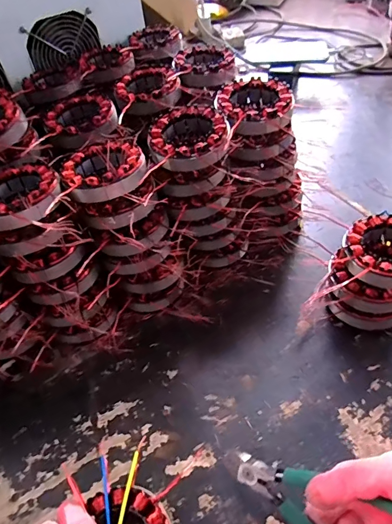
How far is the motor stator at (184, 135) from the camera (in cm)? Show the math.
Edges: (147, 137), (230, 137)
Physical size ≈ 9.2 cm
Apparent size = 230 - 147 = 83 px
Focal length ≈ 390 px
Depth = focal length · physical size / apparent size = 390 · 9.2 / 83 = 43.2 cm
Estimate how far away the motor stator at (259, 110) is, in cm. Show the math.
Edges: (214, 104), (294, 104)
Physical size ≈ 9.3 cm
Apparent size = 294 - 214 = 80 px
Depth = focal length · physical size / apparent size = 390 · 9.3 / 80 = 45.3 cm
